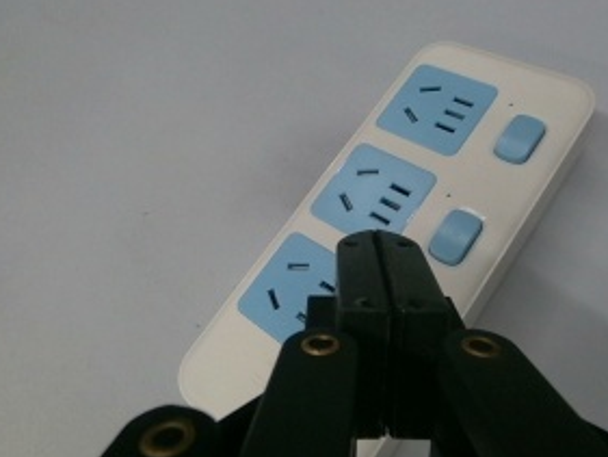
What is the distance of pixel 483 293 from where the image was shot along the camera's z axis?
0.145 meters

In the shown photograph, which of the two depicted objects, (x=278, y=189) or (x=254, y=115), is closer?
(x=278, y=189)

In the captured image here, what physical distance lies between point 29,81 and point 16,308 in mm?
166

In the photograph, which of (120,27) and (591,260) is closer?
(591,260)

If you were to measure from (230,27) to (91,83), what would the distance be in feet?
0.308

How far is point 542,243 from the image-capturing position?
0.166m

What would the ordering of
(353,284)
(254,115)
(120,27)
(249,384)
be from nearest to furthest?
(353,284) < (249,384) < (254,115) < (120,27)

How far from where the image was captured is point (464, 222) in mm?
148

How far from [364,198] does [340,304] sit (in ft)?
0.302

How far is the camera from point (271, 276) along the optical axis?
6.41 inches

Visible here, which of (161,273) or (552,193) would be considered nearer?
(552,193)

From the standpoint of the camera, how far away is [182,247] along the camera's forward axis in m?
0.217

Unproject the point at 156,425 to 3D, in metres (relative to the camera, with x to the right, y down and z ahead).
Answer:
(-0.018, 0.024, 0.058)

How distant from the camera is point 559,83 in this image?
160mm

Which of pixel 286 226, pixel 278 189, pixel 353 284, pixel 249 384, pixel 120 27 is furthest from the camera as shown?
pixel 120 27

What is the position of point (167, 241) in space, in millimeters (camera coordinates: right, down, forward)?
(-63, 6, 222)

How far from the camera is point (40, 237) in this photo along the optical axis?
0.250 m

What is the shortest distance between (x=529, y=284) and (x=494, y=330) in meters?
0.020

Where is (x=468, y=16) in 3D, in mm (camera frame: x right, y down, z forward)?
(79, -102, 223)

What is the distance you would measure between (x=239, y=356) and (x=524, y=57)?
0.173 metres

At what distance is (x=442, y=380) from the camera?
6.6 cm

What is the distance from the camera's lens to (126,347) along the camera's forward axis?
0.203 meters

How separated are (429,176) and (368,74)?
0.288 feet
